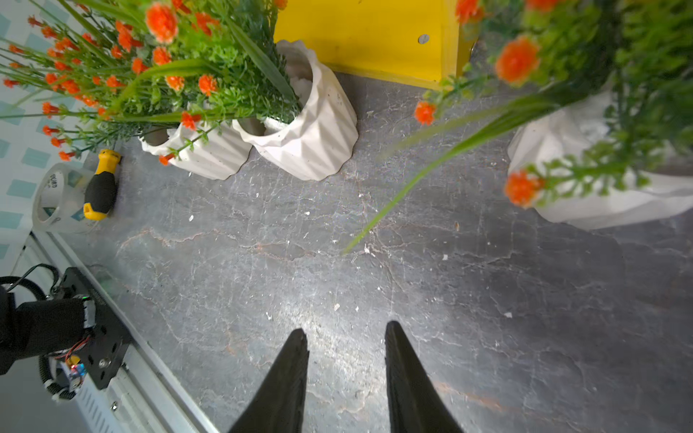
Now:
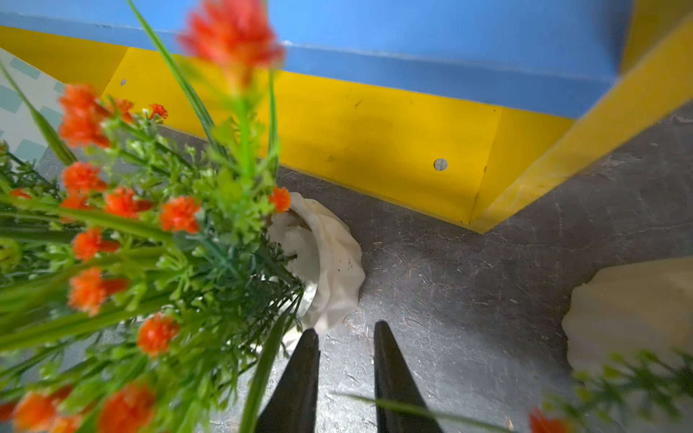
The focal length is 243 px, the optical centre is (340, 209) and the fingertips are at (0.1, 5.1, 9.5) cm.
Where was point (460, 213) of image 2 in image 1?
[436, 73]
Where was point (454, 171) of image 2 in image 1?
[433, 42]
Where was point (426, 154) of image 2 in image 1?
[412, 32]
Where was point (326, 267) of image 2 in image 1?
[317, 85]
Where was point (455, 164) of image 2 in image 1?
[435, 37]
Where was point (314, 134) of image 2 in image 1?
[326, 29]
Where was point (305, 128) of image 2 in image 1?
[319, 25]
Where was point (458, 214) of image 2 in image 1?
[434, 75]
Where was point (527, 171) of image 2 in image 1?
out of view
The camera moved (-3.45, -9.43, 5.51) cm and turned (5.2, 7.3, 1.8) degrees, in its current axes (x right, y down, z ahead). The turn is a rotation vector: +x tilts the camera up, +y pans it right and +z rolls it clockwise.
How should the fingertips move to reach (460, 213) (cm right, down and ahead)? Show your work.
In image 1: (436, 73)
Lens distortion: small, but non-square pixels can throw off triangulation
Depth ≈ 17.7 cm
Right of the camera = (x - centre x) · depth / focal length = (460 - 340) · 17.7 / 243 = 8.7 cm
Down from the camera = (y - centre y) · depth / focal length = (213 - 209) · 17.7 / 243 = 0.3 cm
From the fingertips = (right, down, depth) - fingertips = (8.7, 0.3, 17.7) - (0.1, 5.1, 9.5) = (8.6, -4.8, 8.2) cm
If I closed now, would that point be between the fingertips? no
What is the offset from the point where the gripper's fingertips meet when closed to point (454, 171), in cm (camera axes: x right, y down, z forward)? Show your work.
In image 1: (433, 42)
Lens distortion: small, but non-square pixels can throw off triangulation
Depth ≈ 18.5 cm
Right of the camera ≈ 8.7 cm
Down from the camera ≈ -2.7 cm
From the fingertips = (right, down, depth) - fingertips = (8.7, -2.7, 18.5) - (0.1, 5.1, 9.5) = (8.6, -7.8, 9.0) cm
If I closed now, would that point be between the fingertips? no
